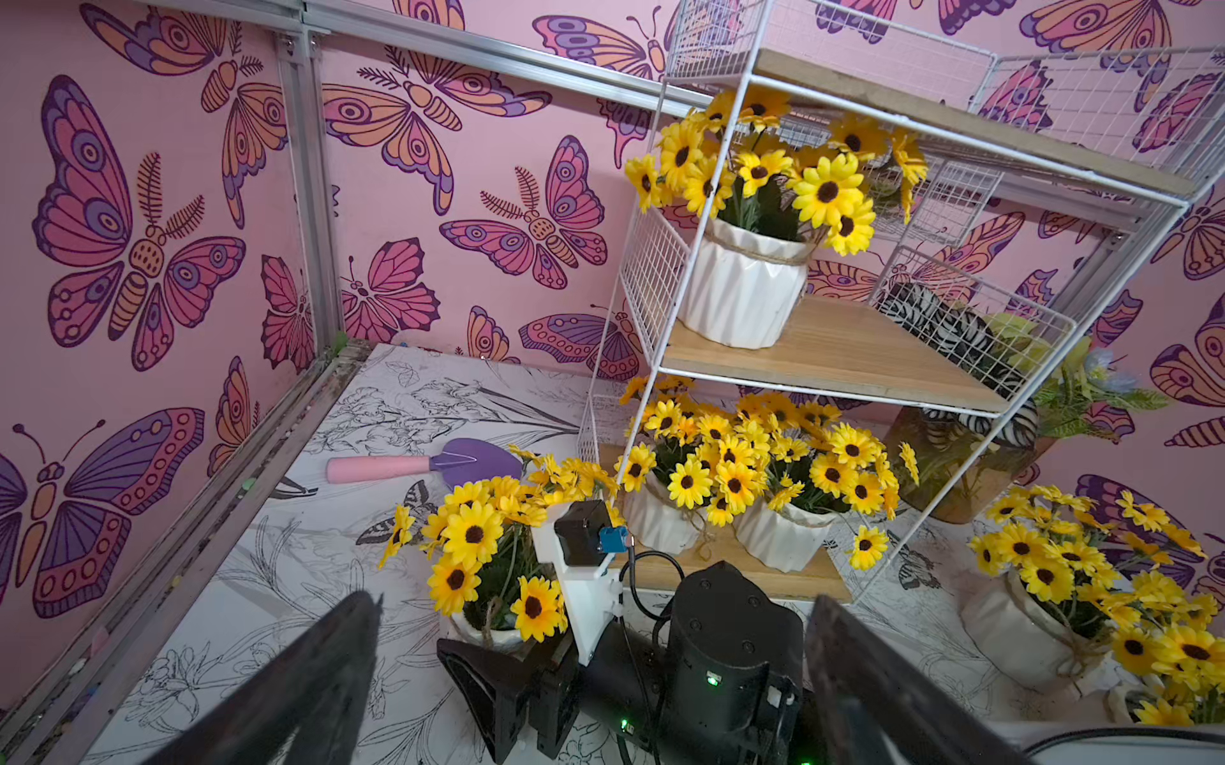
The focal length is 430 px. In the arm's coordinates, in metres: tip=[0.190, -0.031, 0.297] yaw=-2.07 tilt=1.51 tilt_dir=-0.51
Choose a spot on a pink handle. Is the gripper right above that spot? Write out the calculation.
Pink handle: at (346, 468)
Going straight down, the gripper lands: below the image
Error right in the image ≈ -0.205 m
Error up in the image ≈ 0.288 m
Image right, in the arm's axes = (cos(yaw), sin(yaw)) = (cos(-2.07), sin(-2.07)) = (-0.479, -0.878)
Image up, in the arm's axes = (-sin(yaw), cos(yaw)) = (0.878, -0.479)
Move = error right * image right + error up * image up = -0.205 * (-0.479, -0.878) + 0.288 * (0.878, -0.479) = (0.351, 0.042) m
Goal = tip + move = (0.190, -0.031) + (0.351, 0.042) = (0.541, 0.011) m
Length of the move = sqrt(0.351^2 + 0.042^2) = 0.354 m
Lined up (within 0.02 m)? 0.354 >= 0.02, so no
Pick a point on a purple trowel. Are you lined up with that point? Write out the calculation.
Purple trowel: at (469, 460)
Going straight down, the gripper lands: below the image
Error right in the image ≈ -0.084 m
Error up in the image ≈ 0.319 m
Image right, in the arm's axes = (cos(yaw), sin(yaw)) = (cos(-2.07), sin(-2.07)) = (-0.479, -0.878)
Image up, in the arm's axes = (-sin(yaw), cos(yaw)) = (0.878, -0.479)
Move = error right * image right + error up * image up = -0.084 * (-0.479, -0.878) + 0.319 * (0.878, -0.479) = (0.320, -0.079) m
Goal = tip + move = (0.190, -0.031) + (0.320, -0.079) = (0.510, -0.110) m
Length of the move = sqrt(0.320^2 + (-0.079)^2) = 0.330 m
Lined up (within 0.02 m)? 0.330 >= 0.02, so no
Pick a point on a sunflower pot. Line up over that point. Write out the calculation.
Sunflower pot: at (750, 269)
Going straight down, the gripper lands: below the image
Error right in the image ≈ 0.111 m
Error up in the image ≈ 0.241 m
Image right, in the arm's axes = (cos(yaw), sin(yaw)) = (cos(-2.07), sin(-2.07)) = (-0.479, -0.878)
Image up, in the arm's axes = (-sin(yaw), cos(yaw)) = (0.878, -0.479)
Move = error right * image right + error up * image up = 0.111 * (-0.479, -0.878) + 0.241 * (0.878, -0.479) = (0.158, -0.213) m
Goal = tip + move = (0.190, -0.031) + (0.158, -0.213) = (0.348, -0.244) m
Length of the move = sqrt(0.158^2 + (-0.213)^2) = 0.265 m
Lined up to begin with (within 0.02 m)? 0.265 >= 0.02, so no
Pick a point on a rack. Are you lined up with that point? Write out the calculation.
Rack: at (895, 346)
Going straight down, the gripper lands: below the image
Error right in the image ≈ 0.297 m
Error up in the image ≈ 0.299 m
Image right, in the arm's axes = (cos(yaw), sin(yaw)) = (cos(-2.07), sin(-2.07)) = (-0.479, -0.878)
Image up, in the arm's axes = (-sin(yaw), cos(yaw)) = (0.878, -0.479)
Move = error right * image right + error up * image up = 0.297 * (-0.479, -0.878) + 0.299 * (0.878, -0.479) = (0.120, -0.404) m
Goal = tip + move = (0.190, -0.031) + (0.120, -0.404) = (0.310, -0.435) m
Length of the move = sqrt(0.120^2 + (-0.404)^2) = 0.421 m
Lined up (within 0.02 m)? 0.421 >= 0.02, so no
